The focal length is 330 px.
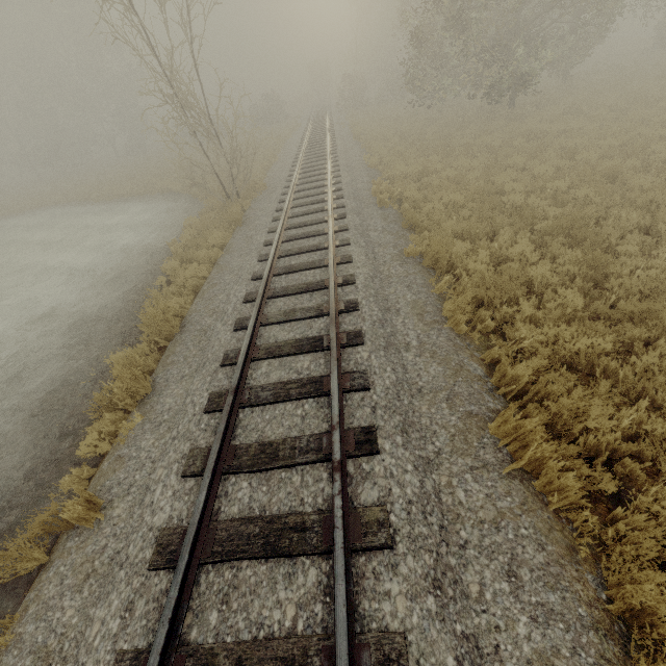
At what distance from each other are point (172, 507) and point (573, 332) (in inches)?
240

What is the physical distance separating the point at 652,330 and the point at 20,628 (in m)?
8.54

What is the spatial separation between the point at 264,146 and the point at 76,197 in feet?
51.6

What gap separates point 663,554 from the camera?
3178mm

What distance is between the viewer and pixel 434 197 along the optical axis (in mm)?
10906

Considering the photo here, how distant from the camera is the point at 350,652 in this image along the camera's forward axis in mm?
2600

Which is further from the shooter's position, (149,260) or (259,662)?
(149,260)

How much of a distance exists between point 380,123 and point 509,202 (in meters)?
18.3

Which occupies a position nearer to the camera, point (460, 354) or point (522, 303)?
point (460, 354)

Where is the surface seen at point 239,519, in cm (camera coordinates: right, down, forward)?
(-101, 202, 360)

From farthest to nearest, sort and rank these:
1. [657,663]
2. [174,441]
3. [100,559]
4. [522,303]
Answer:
[522,303] > [174,441] > [100,559] > [657,663]

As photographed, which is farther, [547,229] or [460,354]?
[547,229]

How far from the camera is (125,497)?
4.31 m

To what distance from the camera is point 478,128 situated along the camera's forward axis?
17.2m

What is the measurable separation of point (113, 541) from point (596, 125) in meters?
20.5

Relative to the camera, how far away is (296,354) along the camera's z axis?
18.4ft

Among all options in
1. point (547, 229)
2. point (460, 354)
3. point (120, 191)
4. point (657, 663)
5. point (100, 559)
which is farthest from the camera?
point (120, 191)

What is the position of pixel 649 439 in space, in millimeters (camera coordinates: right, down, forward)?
(3955, 1331, 4156)

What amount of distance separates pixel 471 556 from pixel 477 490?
64cm

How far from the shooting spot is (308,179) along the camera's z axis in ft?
48.4

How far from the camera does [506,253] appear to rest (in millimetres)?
7762

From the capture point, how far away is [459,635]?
2.67 meters

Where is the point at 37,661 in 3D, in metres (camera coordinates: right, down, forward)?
(-2.78, 3.09, 3.13)
